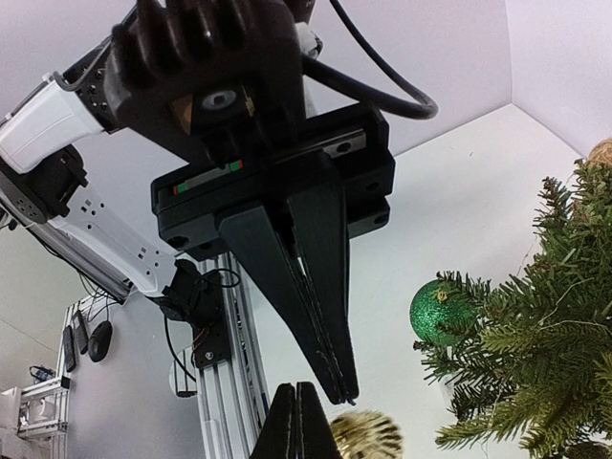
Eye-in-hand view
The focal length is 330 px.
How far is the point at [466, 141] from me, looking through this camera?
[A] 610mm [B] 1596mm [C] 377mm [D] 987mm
[A]
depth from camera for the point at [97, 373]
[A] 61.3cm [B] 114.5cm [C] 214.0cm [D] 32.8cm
[A]
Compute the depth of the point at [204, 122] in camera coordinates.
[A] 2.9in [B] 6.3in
[A]
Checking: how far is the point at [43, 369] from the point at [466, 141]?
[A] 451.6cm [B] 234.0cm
[B]
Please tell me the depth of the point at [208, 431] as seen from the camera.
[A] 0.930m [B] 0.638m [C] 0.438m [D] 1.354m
[C]
